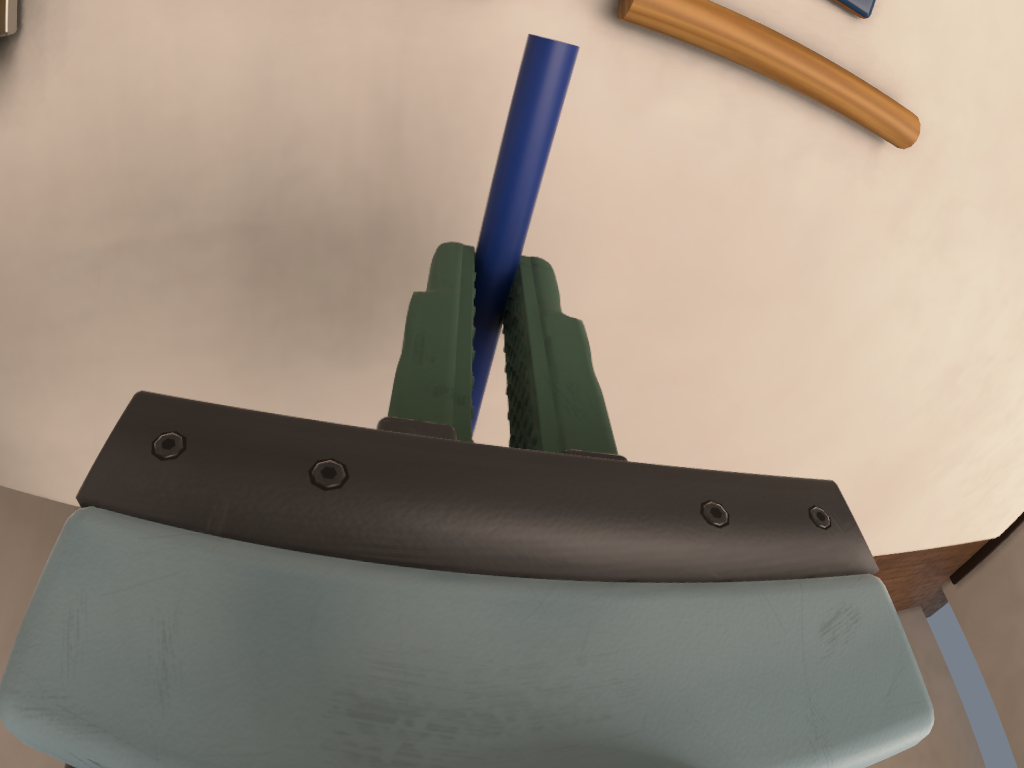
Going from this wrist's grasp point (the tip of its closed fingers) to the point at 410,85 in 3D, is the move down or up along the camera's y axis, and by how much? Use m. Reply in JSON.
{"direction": "up", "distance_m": 0.084}

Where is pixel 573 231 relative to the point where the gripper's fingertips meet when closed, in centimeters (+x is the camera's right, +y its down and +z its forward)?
(3.3, -3.7, 7.6)

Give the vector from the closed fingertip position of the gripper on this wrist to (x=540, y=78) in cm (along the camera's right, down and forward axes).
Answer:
(1.3, -3.8, -4.6)

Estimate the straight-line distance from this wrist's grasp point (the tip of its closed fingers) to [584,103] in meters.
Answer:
0.096

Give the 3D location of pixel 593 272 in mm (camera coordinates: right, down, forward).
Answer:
(38, -51, 240)

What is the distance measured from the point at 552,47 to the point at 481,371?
0.301 ft

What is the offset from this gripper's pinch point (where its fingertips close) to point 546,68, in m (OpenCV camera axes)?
(0.014, -0.039, -0.047)

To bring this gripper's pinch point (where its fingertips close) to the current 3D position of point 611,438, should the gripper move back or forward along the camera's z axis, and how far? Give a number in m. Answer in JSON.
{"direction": "back", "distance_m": 0.055}

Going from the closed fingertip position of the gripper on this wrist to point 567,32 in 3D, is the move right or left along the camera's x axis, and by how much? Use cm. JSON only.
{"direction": "right", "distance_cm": 2.7}

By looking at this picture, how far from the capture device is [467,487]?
62 millimetres

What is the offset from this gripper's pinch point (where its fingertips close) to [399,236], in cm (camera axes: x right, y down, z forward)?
(-4.2, -3.4, 7.1)

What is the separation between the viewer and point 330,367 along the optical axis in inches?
10.32

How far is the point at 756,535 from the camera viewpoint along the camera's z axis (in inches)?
2.62

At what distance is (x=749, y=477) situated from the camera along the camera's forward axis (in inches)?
2.97

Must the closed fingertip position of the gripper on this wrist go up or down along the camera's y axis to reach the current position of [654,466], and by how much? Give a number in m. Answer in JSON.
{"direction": "down", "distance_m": 0.041}

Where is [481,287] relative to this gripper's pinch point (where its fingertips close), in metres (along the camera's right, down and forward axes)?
(-0.002, 0.004, -0.011)

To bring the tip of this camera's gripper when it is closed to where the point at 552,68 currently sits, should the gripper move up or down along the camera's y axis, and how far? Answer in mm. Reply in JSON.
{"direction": "up", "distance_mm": 40}

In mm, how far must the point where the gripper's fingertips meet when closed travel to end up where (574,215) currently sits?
89
